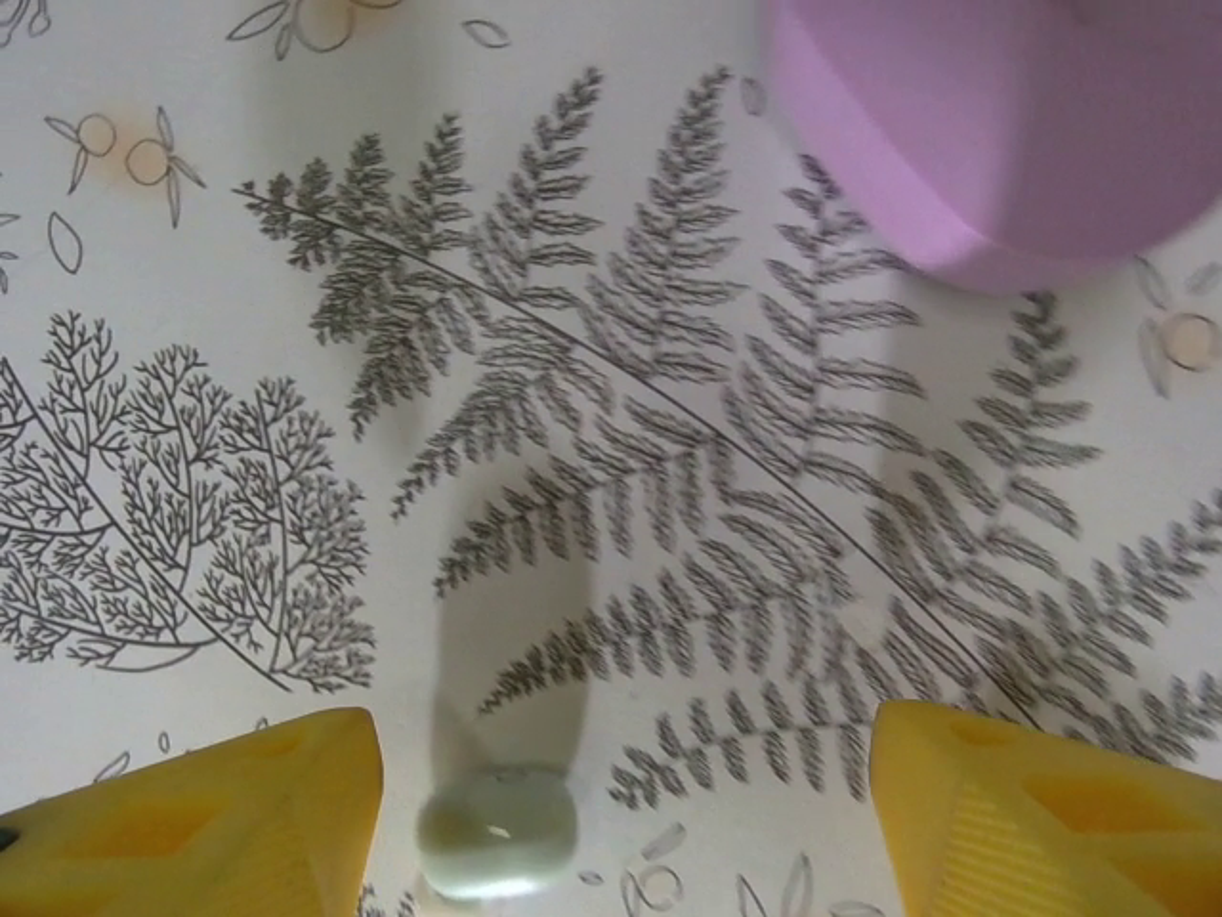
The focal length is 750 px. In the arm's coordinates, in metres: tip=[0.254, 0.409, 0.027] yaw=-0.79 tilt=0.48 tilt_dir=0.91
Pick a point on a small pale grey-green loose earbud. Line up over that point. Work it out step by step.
Small pale grey-green loose earbud: pixel (499, 831)
Going straight down, the gripper lands at: (630, 713)
Error right in the image: about -0.017 m
Error up in the image: about -0.013 m
Image right, in the arm's axes = (cos(yaw), sin(yaw)) = (cos(-0.79), sin(-0.79)) = (0.704, -0.710)
Image up, in the arm's axes = (-sin(yaw), cos(yaw)) = (0.710, 0.704)
Move = error right * image right + error up * image up = -0.017 * (0.704, -0.710) + (-0.013) * (0.710, 0.704) = (-0.021, 0.003) m
Goal = tip + move = (0.254, 0.409) + (-0.021, 0.003) = (0.233, 0.412) m
Distance to move = sqrt((-0.021)^2 + 0.003^2) = 0.021 m
Already lined up (within 0.02 m)? 0.021 >= 0.02, so no
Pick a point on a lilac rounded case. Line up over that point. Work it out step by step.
Lilac rounded case: pixel (993, 125)
Going straight down, the gripper lands at: (630, 713)
Error right in the image: about 0.041 m
Error up in the image: about 0.068 m
Image right, in the arm's axes = (cos(yaw), sin(yaw)) = (cos(-0.79), sin(-0.79)) = (0.704, -0.710)
Image up, in the arm's axes = (-sin(yaw), cos(yaw)) = (0.710, 0.704)
Move = error right * image right + error up * image up = 0.041 * (0.704, -0.710) + 0.068 * (0.710, 0.704) = (0.077, 0.019) m
Goal = tip + move = (0.254, 0.409) + (0.077, 0.019) = (0.331, 0.428) m
Distance to move = sqrt(0.077^2 + 0.019^2) = 0.079 m
Already lined up (within 0.02 m)? 0.079 >= 0.02, so no
